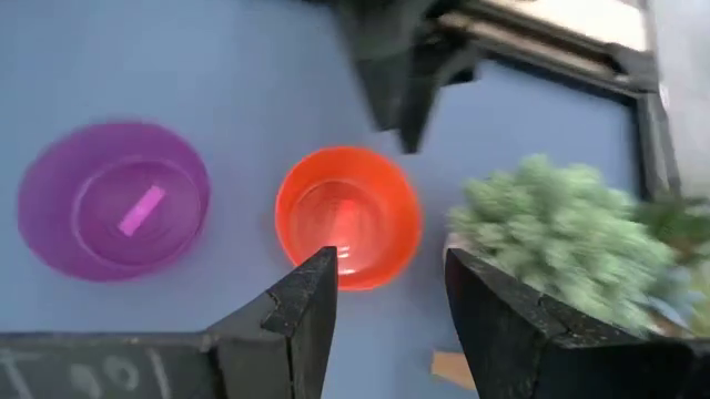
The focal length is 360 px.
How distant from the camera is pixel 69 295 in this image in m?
0.270

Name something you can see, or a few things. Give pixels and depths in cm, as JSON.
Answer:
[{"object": "red bowl", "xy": [346, 216], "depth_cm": 34.8}]

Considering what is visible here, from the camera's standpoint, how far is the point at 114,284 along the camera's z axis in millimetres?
281

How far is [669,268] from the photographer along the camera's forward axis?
295 millimetres

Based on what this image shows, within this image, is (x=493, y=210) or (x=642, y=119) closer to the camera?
(x=493, y=210)

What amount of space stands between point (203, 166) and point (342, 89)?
17.0 cm

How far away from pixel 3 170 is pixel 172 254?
14.9 centimetres

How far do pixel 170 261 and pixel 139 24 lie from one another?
24.6cm

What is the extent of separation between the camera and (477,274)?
8.5 centimetres

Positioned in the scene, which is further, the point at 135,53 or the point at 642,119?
the point at 642,119

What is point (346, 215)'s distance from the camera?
13.73 inches

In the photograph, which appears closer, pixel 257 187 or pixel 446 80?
pixel 446 80

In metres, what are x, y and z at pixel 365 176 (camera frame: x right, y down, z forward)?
(0.009, -0.024, 0.358)

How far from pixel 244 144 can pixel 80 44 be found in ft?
0.590

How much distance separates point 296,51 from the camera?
1.312ft

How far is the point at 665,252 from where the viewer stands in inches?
10.41

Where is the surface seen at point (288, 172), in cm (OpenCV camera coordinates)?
(-6.5, -2.8, 35.0)

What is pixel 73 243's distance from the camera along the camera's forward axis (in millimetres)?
277
